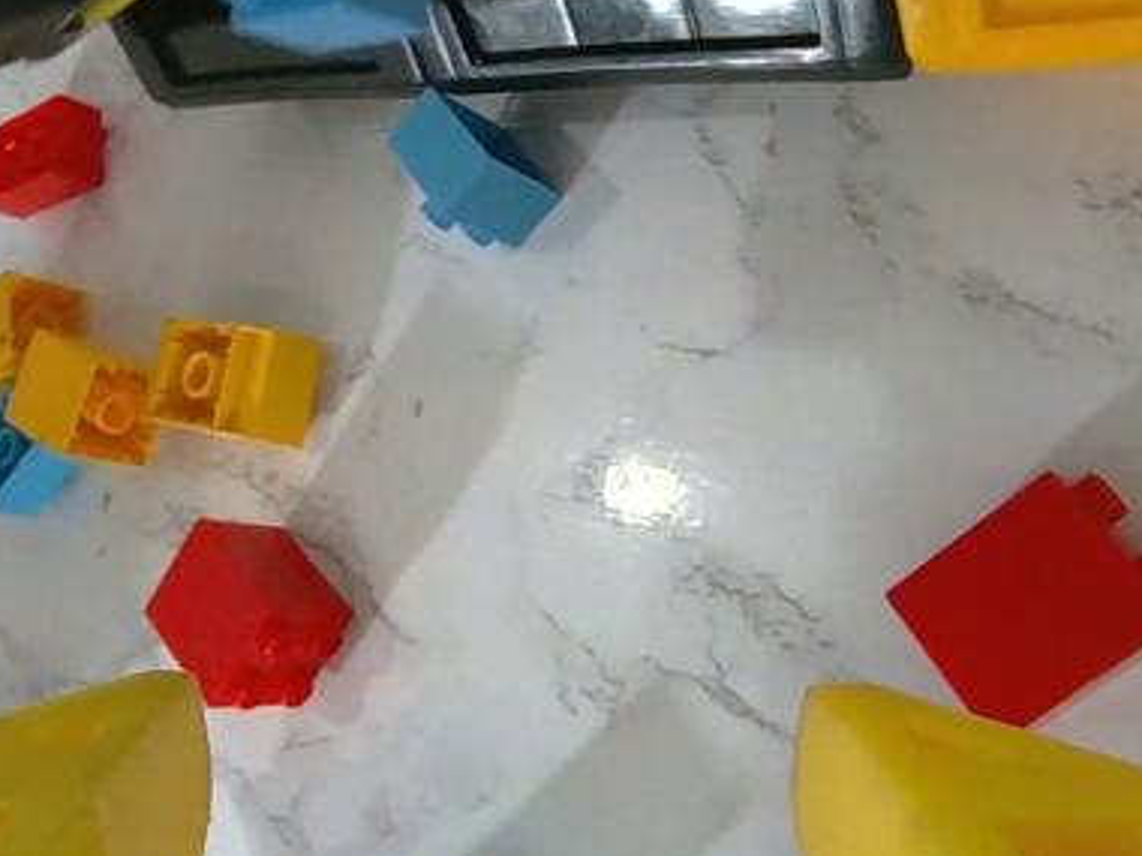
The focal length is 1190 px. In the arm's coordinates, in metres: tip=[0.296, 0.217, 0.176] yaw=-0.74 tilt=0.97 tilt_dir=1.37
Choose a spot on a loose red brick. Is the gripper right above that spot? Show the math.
Loose red brick: pixel (1038, 596)
Spot straight below the gripper: (1027, 733)
Gap right in the image ~ 0.009 m
Gap up in the image ~ 0.023 m
Image right, in the arm's axes = (cos(yaw), sin(yaw)) = (cos(-0.74), sin(-0.74)) = (0.738, -0.674)
Image up, in the arm's axes = (-sin(yaw), cos(yaw)) = (0.674, 0.738)
Move = gap right * image right + gap up * image up = 0.009 * (0.738, -0.674) + 0.023 * (0.674, 0.738) = (0.022, 0.011) m
New position = tip + move = (0.296, 0.217) + (0.022, 0.011) = (0.318, 0.228) m
Distance to move = sqrt(0.022**2 + 0.011**2) = 0.025 m
Lined up (within 0.02 m)? 0.025 >= 0.02, so no
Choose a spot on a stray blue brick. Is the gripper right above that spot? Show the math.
Stray blue brick: pixel (476, 169)
Spot straight below the gripper: (1027, 733)
Gap right in the image ~ -0.099 m
Gap up in the image ~ 0.126 m
Image right, in the arm's axes = (cos(yaw), sin(yaw)) = (cos(-0.74), sin(-0.74)) = (0.738, -0.674)
Image up, in the arm's axes = (-sin(yaw), cos(yaw)) = (0.674, 0.738)
Move = gap right * image right + gap up * image up = -0.099 * (0.738, -0.674) + 0.126 * (0.674, 0.738) = (0.012, 0.160) m
New position = tip + move = (0.296, 0.217) + (0.012, 0.160) = (0.308, 0.377) m
Distance to move = sqrt(0.012**2 + 0.160**2) = 0.160 m
Lined up (within 0.02 m)? 0.160 >= 0.02, so no
